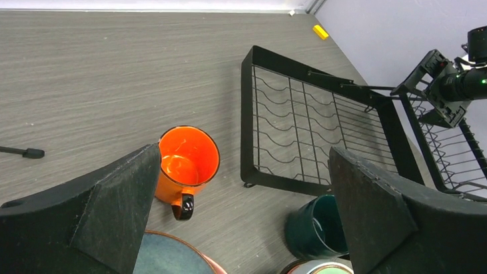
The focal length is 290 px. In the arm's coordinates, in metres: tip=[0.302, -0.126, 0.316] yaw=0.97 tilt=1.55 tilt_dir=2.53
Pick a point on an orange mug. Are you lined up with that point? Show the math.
Orange mug: at (188, 147)
Going straight down, the gripper lands at: (158, 254)
Error right in the image ~ 0.019 m
Error up in the image ~ 0.153 m
Image right, in the arm's axes = (cos(yaw), sin(yaw)) = (cos(0.97), sin(0.97)) = (0.565, 0.825)
Image up, in the arm's axes = (-sin(yaw), cos(yaw)) = (-0.825, 0.565)
Move = error right * image right + error up * image up = 0.019 * (0.565, 0.825) + 0.153 * (-0.825, 0.565) = (-0.115, 0.102) m
Goal = tip + move = (0.302, -0.126) + (-0.115, 0.102) = (0.187, -0.024) m
Distance to move = sqrt((-0.115)**2 + 0.102**2) = 0.154 m
Lined up (within 0.02 m)? 0.154 >= 0.02, so no
